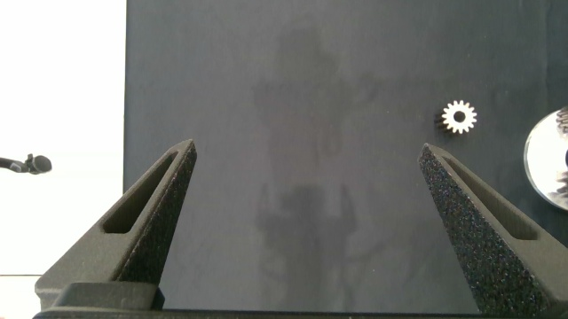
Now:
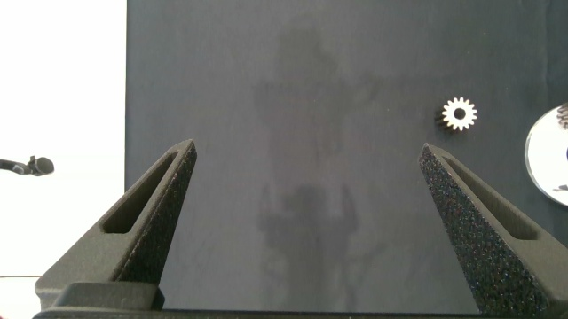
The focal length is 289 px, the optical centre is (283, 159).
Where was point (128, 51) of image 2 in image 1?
[127, 50]
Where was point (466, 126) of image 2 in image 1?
[466, 129]
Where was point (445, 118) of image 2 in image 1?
[444, 121]
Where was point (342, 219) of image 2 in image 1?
[341, 220]
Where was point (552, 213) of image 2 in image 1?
[550, 216]
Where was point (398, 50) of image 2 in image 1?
[398, 52]
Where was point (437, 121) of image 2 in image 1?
[436, 124]
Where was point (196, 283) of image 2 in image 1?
[194, 283]
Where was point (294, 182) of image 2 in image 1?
[293, 183]
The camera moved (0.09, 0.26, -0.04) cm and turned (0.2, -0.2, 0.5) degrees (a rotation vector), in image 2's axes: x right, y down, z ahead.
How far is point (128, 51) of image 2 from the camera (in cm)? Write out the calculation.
In image 1: (127, 50)
Lens distortion: small
With the camera's turn undone = (127, 50) rotated by (-0.2, 0.2, -0.5) degrees = (128, 53)
Shift in y = 53 − 51 = 2 px, too small to triangulate
Depth by eye ≈ 43.9 cm
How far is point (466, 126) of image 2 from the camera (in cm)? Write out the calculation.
In image 1: (466, 129)
Lens distortion: small
With the camera's turn undone = (466, 129) rotated by (-0.2, 0.2, -0.5) degrees = (467, 128)
Shift in y = 128 − 126 = 2 px, too small to triangulate
Depth by eye ≈ 36.0 cm
